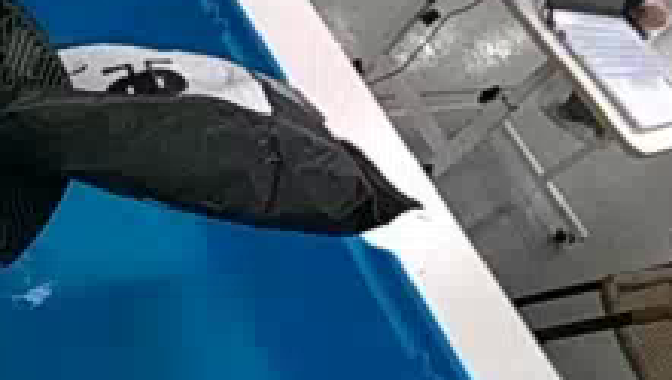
Query: distance camera the point at x=77, y=205
Options: 509 mm | 285 mm
Result: 285 mm
Query: Which is the closer of the two, the point at x=643, y=77 or the point at x=524, y=244?
Options: the point at x=643, y=77 | the point at x=524, y=244
Result: the point at x=643, y=77
Query: Camera distance of the point at x=384, y=311?
Options: 274 mm | 555 mm
Result: 274 mm
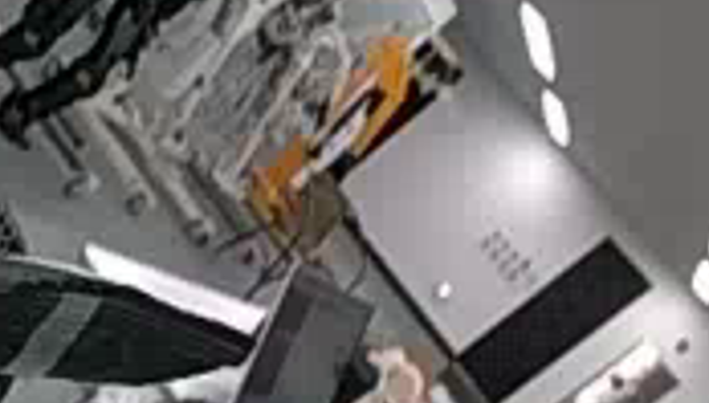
Query: distance camera the point at x=311, y=205
Options: 4777 mm | 2283 mm | 1092 mm | 522 mm
Result: 4777 mm
Query: Which is the closer of the two, the point at x=474, y=197 or the point at x=26, y=42?
Options: the point at x=474, y=197 | the point at x=26, y=42
Result: the point at x=26, y=42
Query: Camera distance of the point at x=413, y=278?
Options: 9105 mm | 15989 mm
Result: 9105 mm
